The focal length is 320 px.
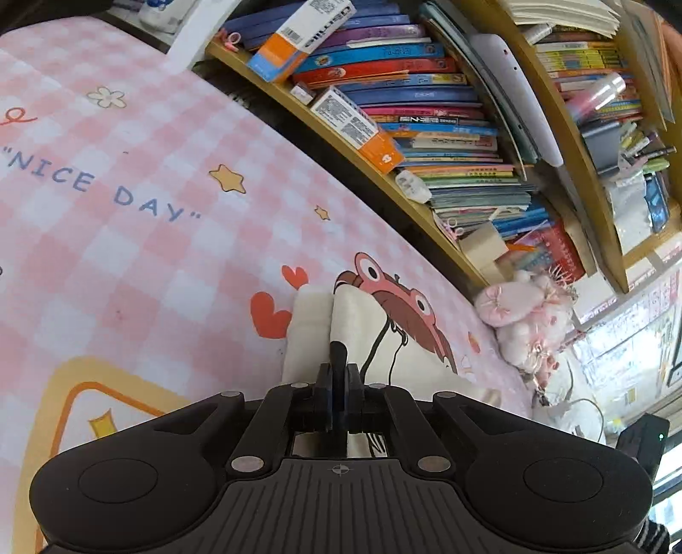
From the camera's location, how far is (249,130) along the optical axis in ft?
1.00

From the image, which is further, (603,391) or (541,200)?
(603,391)

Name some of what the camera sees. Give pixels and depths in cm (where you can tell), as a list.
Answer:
- dark strap (338, 354): 13.9 cm
- folded cream shirt (384, 363)

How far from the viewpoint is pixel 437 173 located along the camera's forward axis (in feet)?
1.57

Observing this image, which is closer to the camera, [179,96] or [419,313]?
[179,96]

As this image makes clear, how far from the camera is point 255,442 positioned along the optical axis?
0.220 feet

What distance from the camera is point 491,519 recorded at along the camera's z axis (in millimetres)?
41

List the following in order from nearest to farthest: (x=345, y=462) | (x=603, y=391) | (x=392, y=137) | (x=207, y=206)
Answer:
(x=345, y=462)
(x=207, y=206)
(x=392, y=137)
(x=603, y=391)

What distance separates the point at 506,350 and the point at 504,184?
296 mm

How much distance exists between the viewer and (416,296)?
378 mm

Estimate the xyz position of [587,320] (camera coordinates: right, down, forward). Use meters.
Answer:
(0.595, 0.063, 0.605)

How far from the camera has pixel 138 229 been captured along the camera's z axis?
0.501 feet

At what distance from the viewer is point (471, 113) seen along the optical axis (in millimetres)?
393

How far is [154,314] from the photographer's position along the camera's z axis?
138 millimetres

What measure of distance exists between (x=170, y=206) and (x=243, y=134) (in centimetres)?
15.6

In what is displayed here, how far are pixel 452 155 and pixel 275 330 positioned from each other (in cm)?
42.8

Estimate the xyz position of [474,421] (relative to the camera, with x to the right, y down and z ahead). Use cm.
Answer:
(3.7, 3.6, 7.9)

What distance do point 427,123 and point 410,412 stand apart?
448 mm
